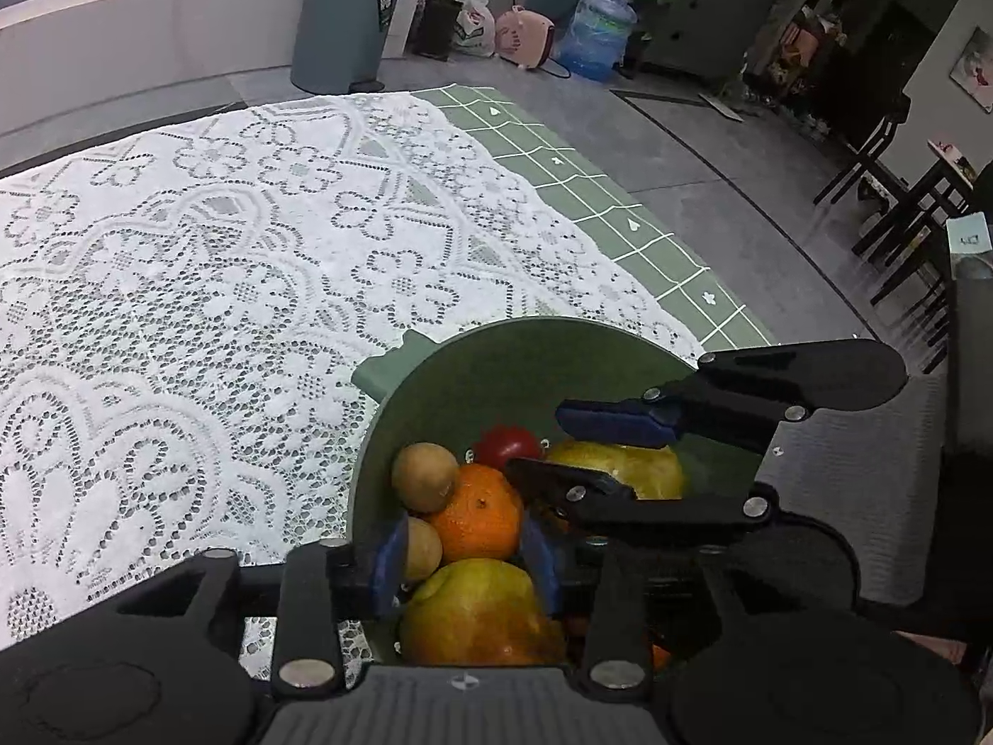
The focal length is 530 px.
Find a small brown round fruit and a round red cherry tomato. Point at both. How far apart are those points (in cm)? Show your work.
Small brown round fruit: pixel (424, 546), depth: about 18.9 cm
Round red cherry tomato: pixel (502, 444), depth: about 23.0 cm
Offset in the image plane: about 4.7 cm
Depth offset = 23.0 - 18.9 = 4.1 cm
Total distance = sqrt(offset in the image plane^2 + depth offset^2) = sqrt(4.7^2 + 4.1^2) = 6.2 cm
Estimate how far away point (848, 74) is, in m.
3.21
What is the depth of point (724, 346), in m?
0.40
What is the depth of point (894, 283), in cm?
182.8
